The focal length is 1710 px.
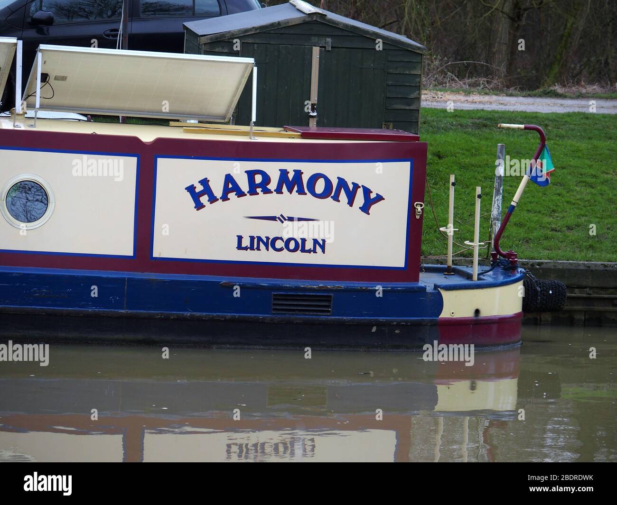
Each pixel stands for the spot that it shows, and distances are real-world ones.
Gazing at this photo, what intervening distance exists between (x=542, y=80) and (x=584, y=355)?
33.8 m

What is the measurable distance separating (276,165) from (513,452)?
14.9 ft

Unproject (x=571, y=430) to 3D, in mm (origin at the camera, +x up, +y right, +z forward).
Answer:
(-1231, 1820, 11797)

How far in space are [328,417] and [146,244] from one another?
3.28m

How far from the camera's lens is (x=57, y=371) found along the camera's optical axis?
1333 centimetres

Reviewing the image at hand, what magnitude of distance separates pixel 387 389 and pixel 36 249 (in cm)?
329

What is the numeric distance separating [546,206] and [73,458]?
12.8 m

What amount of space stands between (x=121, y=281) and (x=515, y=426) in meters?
4.01

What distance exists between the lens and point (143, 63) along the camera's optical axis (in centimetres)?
1488

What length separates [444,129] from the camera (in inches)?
1045

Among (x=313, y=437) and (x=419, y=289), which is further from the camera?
(x=419, y=289)

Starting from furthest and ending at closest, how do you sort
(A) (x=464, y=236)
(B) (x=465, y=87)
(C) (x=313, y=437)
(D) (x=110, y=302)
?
(B) (x=465, y=87), (A) (x=464, y=236), (D) (x=110, y=302), (C) (x=313, y=437)

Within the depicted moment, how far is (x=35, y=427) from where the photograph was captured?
10891 millimetres

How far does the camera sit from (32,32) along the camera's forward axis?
20687mm

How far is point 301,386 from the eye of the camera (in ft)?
43.5

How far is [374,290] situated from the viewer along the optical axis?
1474 cm

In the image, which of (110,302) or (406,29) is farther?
(406,29)

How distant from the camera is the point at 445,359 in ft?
49.6

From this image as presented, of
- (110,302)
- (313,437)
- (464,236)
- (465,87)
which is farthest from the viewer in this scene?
(465,87)

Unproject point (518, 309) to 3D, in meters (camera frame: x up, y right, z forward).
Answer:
(-0.53, 1.96, 15.92)

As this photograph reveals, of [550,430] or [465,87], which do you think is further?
[465,87]

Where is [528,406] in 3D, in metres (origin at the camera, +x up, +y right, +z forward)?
(-1.17, 1.66, 12.91)

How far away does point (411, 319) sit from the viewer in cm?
1495
